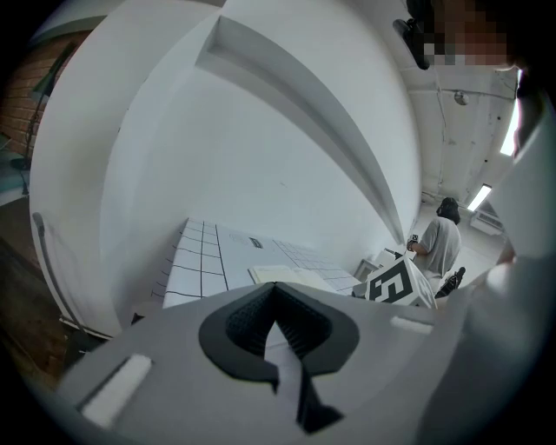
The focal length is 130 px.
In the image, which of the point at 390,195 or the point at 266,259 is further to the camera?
the point at 390,195

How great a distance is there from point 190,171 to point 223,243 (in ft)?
0.963

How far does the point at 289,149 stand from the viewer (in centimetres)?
57.1

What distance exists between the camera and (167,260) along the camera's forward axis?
1.531ft

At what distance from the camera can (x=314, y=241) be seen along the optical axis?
873 millimetres

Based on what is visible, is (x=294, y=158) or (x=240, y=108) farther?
(x=294, y=158)

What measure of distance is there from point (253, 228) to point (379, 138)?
0.978m

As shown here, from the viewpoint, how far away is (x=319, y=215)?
81.2cm

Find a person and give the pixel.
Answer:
[440, 248]

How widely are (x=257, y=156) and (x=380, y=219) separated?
1711mm

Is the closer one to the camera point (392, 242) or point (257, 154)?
point (257, 154)

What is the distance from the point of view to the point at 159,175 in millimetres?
363

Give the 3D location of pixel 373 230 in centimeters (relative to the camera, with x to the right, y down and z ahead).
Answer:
(118.7, 12.7, 140.1)

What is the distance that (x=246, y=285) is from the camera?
0.876 feet

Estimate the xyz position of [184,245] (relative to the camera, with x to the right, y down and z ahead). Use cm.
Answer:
(-23.4, 6.4, 29.2)

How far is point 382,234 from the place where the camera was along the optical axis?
1677 millimetres

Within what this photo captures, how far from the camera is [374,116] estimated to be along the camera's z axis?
570 mm

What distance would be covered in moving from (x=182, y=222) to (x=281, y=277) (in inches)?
16.94
